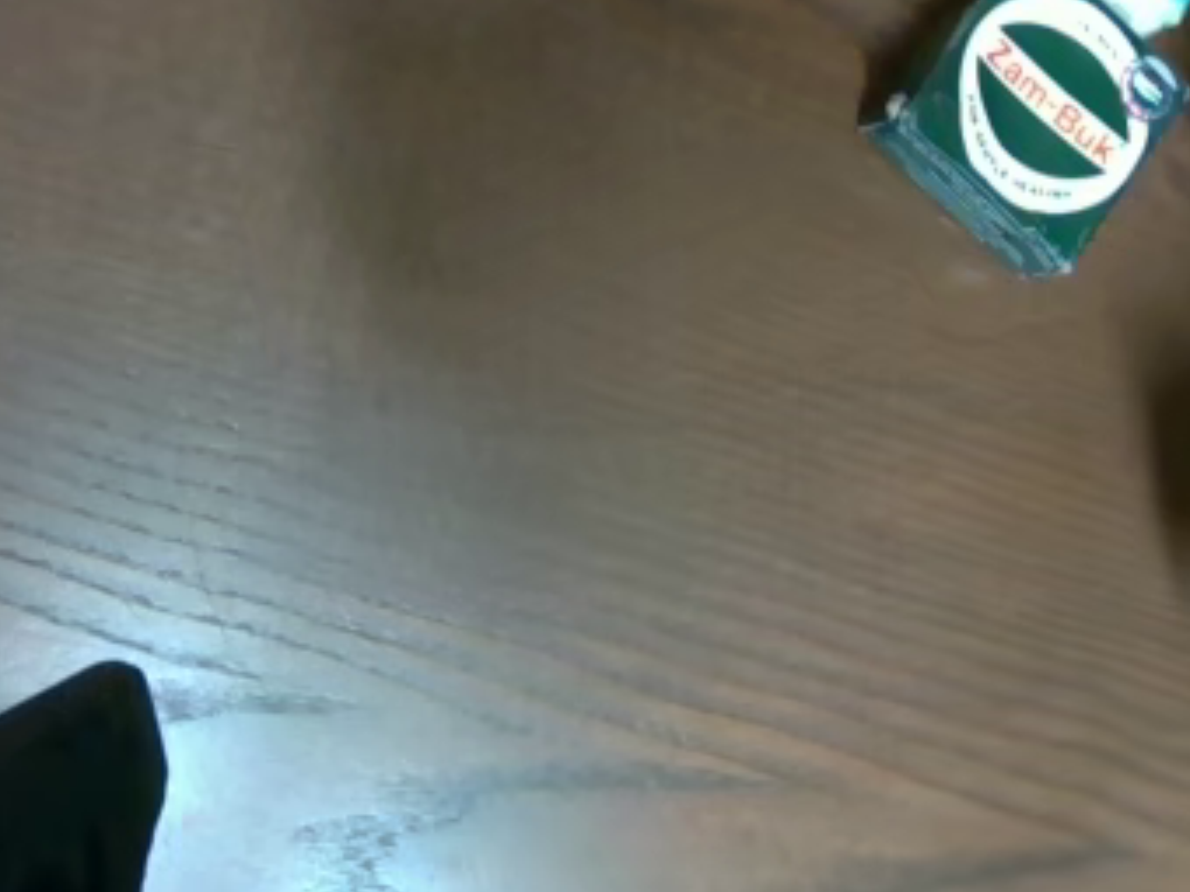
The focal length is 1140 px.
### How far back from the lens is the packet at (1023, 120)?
Somewhere near 28.4 cm.

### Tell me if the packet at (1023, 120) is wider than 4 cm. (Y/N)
Y

